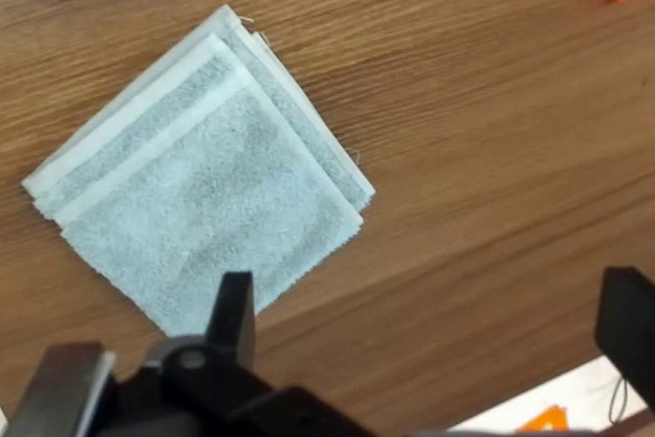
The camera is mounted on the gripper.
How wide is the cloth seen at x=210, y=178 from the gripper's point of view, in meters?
0.184 m

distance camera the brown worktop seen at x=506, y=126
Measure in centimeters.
49.8 cm

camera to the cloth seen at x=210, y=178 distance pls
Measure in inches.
17.2 in

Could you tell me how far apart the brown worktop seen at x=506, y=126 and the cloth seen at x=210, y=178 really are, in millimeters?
232 mm

